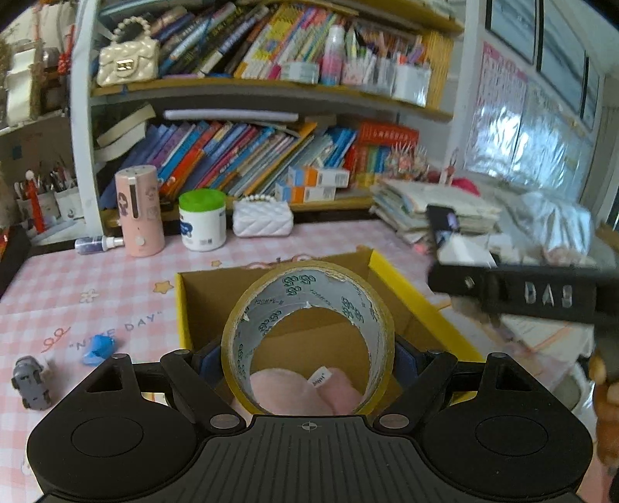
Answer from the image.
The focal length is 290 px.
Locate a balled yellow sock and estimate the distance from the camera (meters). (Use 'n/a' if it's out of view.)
n/a

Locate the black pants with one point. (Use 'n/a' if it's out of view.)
n/a

camera to the spot at pixel (223, 25) distance pls
Answer in a sentence.
Relative to the camera, the spot at pixel (223, 25) sits at a depth of 0.420 meters.

At which pixel can you see a tape roll, and how far away, in meters? (Use 'n/a' if it's out of view.)
(310, 337), 0.364 meters

What depth does the camera see the pink tablecloth at (116, 279) at? Answer in a sentence. (Use 'n/a' if it's out of view.)
From where the picture was taken, the pink tablecloth at (116, 279) is about 0.413 meters away.

